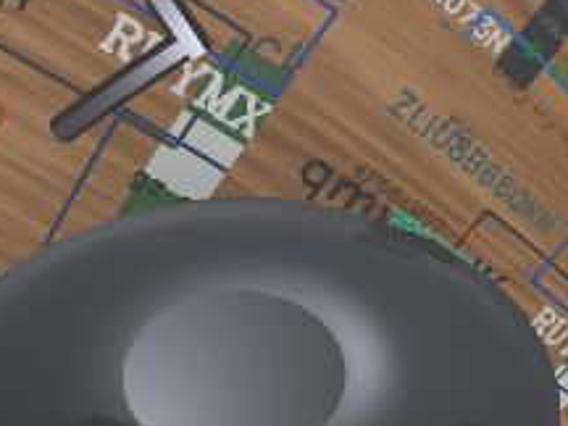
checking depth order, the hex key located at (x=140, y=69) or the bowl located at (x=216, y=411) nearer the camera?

The hex key.

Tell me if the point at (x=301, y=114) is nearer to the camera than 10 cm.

No.

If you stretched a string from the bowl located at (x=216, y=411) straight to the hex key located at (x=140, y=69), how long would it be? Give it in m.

0.115 m.

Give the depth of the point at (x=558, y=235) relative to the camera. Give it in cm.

18.9 cm.

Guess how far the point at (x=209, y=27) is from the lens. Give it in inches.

6.1 in.

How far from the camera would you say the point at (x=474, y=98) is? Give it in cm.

16.8 cm.

